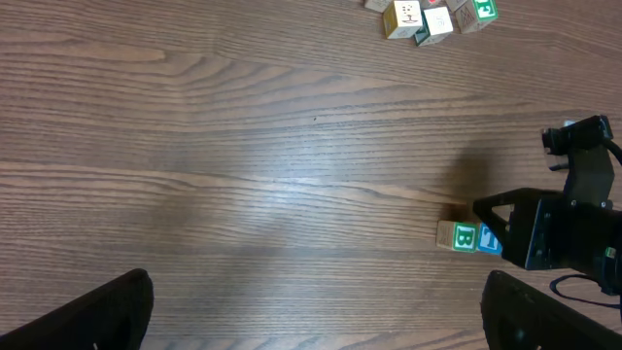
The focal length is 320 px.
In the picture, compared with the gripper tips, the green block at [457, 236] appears higher.
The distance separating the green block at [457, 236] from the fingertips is 294 mm.
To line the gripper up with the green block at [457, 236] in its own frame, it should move 158 mm right and 137 mm down.
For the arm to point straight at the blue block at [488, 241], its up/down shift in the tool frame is 142 mm down.
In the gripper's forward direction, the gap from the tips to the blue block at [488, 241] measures 205 mm.
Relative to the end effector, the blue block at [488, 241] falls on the right.
